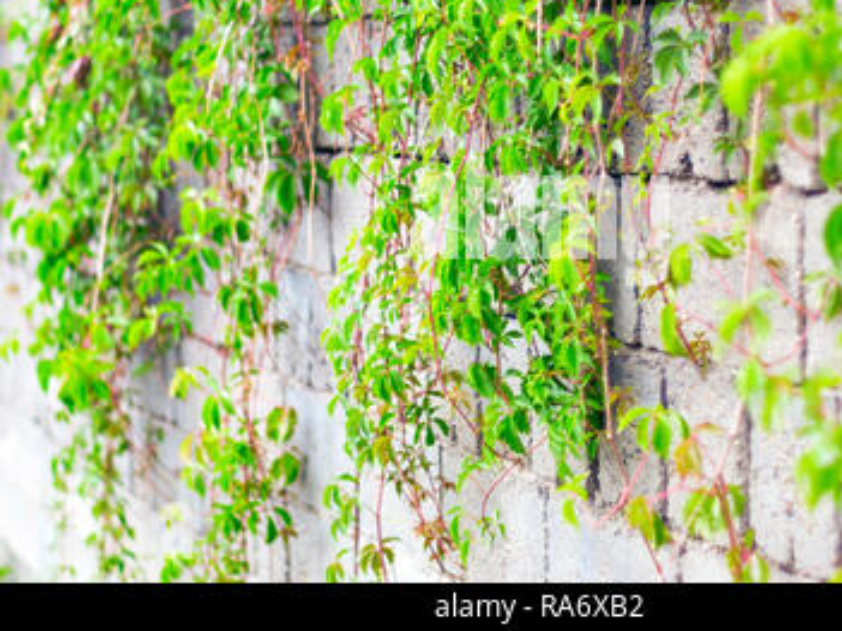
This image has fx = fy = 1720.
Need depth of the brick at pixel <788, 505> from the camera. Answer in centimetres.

206cm.

